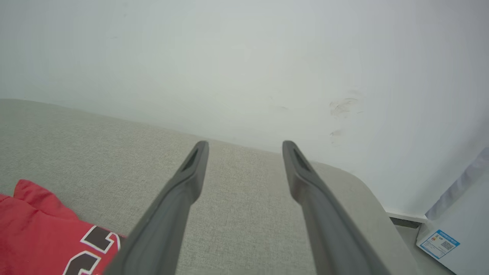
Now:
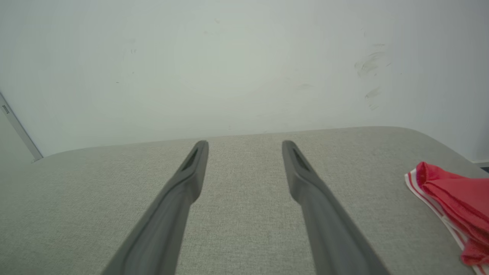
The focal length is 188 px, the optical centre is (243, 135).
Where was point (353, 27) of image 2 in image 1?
[338, 69]
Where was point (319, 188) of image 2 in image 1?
on the gripper
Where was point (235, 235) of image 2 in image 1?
hidden
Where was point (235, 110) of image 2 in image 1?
[210, 109]
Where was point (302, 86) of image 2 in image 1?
[279, 107]
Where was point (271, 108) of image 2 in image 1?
[245, 118]
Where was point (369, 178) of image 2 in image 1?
[301, 219]
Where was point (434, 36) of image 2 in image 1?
[404, 100]
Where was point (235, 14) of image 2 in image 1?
[236, 18]
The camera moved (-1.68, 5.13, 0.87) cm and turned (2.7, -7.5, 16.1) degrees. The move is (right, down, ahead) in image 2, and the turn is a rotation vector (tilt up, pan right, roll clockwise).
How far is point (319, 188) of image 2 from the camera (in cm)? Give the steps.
In image 1: it moves with the camera, so can't triangulate
Depth by eye ≈ 7.4 cm
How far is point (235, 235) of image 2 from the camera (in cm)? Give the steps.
In image 1: hidden, so can't triangulate
Depth by eye ≈ 22.2 cm
